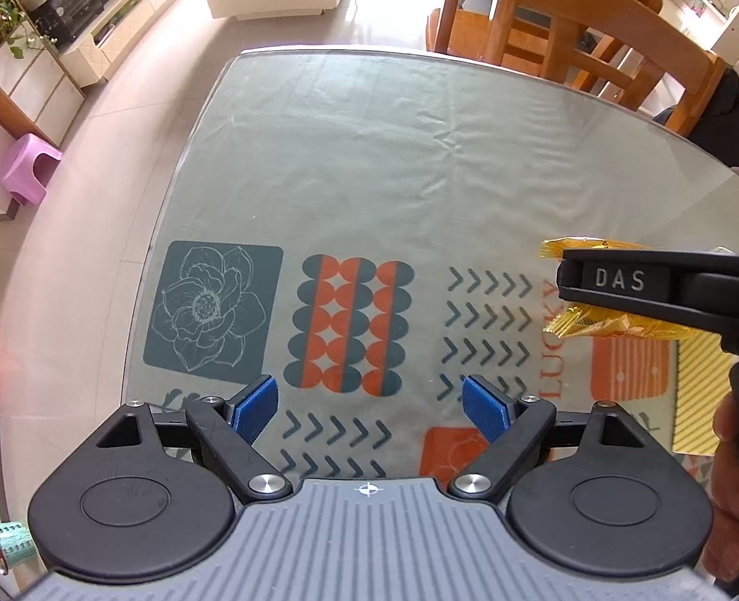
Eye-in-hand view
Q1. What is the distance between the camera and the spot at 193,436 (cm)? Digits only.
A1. 8.7

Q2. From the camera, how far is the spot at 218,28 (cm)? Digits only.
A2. 133.5

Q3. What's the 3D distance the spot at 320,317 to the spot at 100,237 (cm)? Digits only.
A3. 133.0

